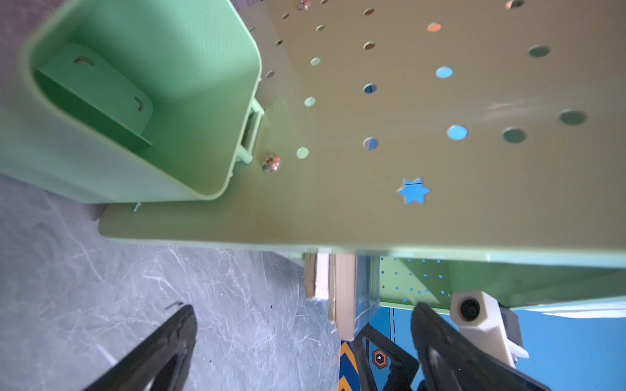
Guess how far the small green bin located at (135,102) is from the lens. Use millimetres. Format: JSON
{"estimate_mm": 155}
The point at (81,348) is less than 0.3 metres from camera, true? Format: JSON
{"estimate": true}
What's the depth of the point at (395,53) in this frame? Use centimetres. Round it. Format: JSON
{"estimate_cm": 11}
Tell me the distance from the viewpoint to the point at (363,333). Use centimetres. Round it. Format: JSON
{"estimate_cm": 20}
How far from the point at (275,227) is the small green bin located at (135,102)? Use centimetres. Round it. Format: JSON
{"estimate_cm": 15}
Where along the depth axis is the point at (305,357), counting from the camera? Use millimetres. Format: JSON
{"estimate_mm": 411}
